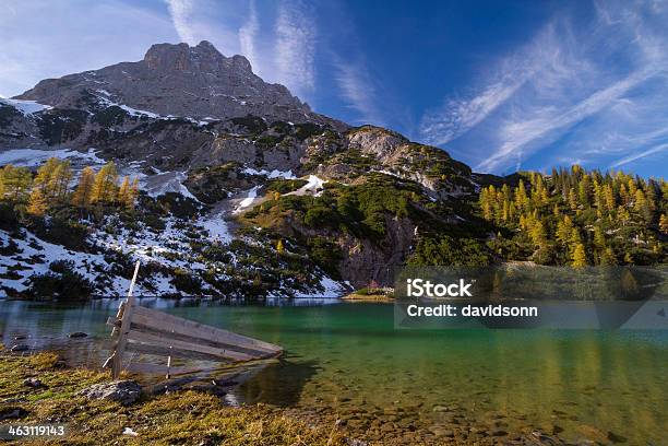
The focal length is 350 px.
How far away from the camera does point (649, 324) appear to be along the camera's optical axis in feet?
140

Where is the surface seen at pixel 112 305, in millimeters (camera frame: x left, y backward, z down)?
(27687, -43594, 10323)

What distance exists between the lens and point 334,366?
16.0 m

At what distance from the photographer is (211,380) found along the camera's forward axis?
491 inches

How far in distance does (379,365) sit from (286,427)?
9.40 m

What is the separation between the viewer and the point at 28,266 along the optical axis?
52281mm

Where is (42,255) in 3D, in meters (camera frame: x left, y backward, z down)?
(47.17, -56.22, 5.20)

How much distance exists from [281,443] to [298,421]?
5.98 ft

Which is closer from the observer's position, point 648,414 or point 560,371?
point 648,414

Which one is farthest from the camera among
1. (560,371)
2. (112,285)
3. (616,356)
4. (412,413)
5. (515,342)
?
(112,285)

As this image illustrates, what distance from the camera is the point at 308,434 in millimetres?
7582

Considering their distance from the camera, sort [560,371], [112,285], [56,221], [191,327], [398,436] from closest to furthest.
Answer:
1. [398,436]
2. [191,327]
3. [560,371]
4. [112,285]
5. [56,221]

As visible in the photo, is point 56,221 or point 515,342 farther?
point 56,221

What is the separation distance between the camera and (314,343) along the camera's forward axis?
23203 millimetres

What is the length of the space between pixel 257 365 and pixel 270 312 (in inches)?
1271

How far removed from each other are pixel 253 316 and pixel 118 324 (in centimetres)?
3096

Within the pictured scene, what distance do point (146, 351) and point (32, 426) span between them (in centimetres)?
471

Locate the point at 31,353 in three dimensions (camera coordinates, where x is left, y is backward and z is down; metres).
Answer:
(13.22, -15.19, 5.69)

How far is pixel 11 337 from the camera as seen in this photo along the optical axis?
19375mm

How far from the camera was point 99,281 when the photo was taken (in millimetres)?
58125

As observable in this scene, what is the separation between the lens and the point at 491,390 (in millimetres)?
12523

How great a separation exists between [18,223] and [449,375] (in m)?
76.7

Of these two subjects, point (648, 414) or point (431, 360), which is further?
point (431, 360)
